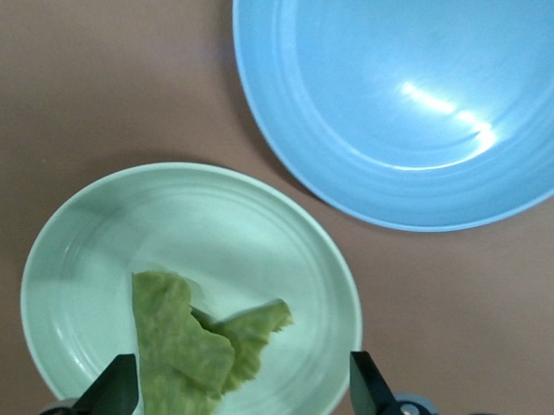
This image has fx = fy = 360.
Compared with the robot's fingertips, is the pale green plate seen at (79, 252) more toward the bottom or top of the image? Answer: top
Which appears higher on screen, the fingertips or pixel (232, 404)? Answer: the fingertips
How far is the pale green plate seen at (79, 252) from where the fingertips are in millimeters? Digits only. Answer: 122
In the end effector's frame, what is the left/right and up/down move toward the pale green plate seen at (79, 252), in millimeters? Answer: left: 101 and up: 38
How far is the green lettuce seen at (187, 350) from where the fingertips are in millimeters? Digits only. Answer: 60
